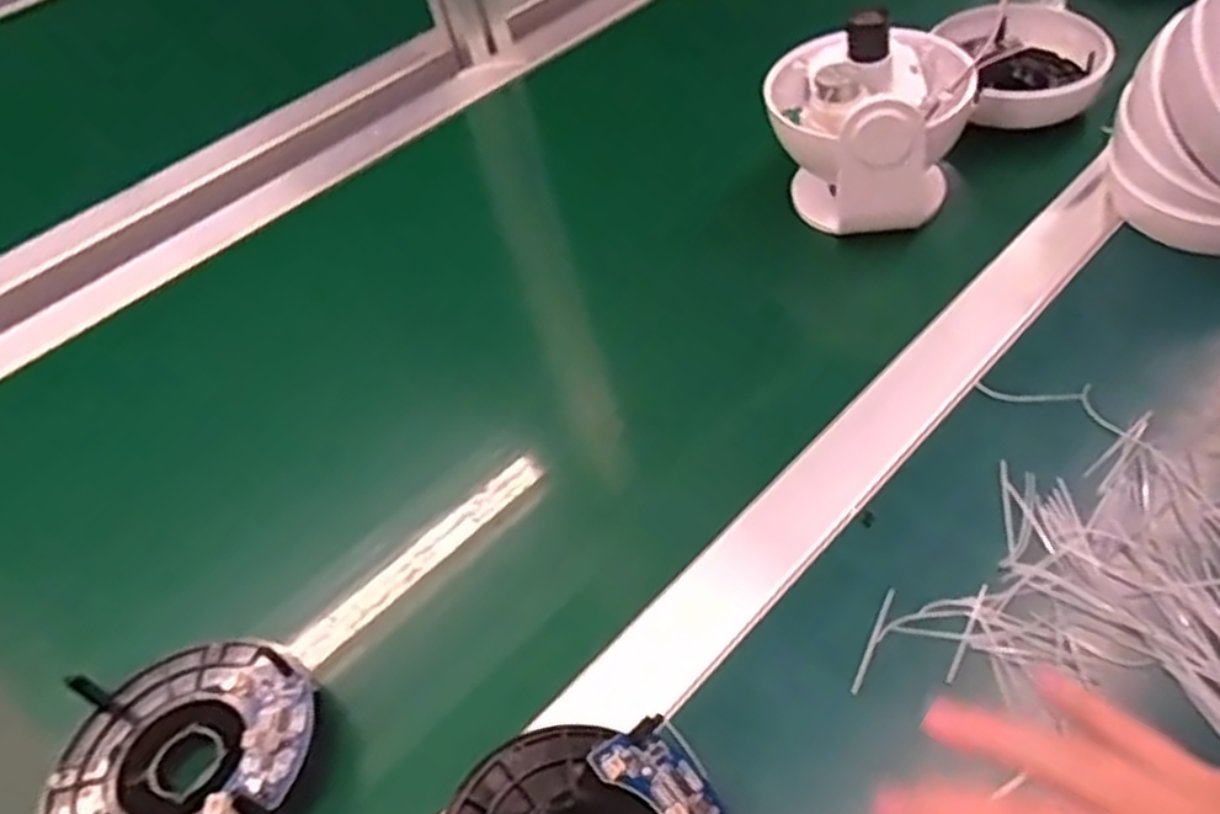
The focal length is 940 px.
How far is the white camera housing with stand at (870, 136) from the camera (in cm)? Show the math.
Edges: (868, 11), (868, 233)
Real size ~ 12.8 cm
Size in pixels = 233 - 11 = 222 px
Depth = focal length * real size / size in pixels = 940 * 12.8 / 222 = 54.2 cm
